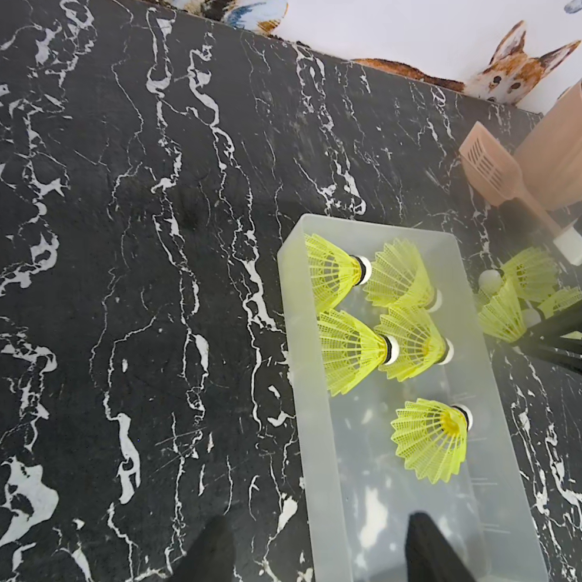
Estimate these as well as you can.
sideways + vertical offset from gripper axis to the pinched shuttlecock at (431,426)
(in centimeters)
In gripper coordinates, pointing the fingers straight at the pinched shuttlecock at (431,426) calls for a shift of 9.1 centimeters to the right and 14.2 centimeters down.

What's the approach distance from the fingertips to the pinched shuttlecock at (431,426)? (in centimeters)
For the fingertips to be even with the pinched shuttlecock at (431,426), the arm must advance 19.3 centimeters.

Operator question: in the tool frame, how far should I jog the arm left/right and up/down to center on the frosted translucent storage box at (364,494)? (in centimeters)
To center the frosted translucent storage box at (364,494) on the tool axis, the gripper moves 3.3 centimeters to the right and 17.9 centimeters down.

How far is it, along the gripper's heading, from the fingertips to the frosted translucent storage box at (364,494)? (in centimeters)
The forward offset of the frosted translucent storage box from the gripper's fingertips along the gripper's axis is 15.9 centimeters.

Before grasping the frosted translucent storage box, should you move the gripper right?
Yes

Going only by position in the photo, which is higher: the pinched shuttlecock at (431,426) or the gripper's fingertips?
In the photo, the pinched shuttlecock at (431,426) appears higher than the gripper's fingertips.

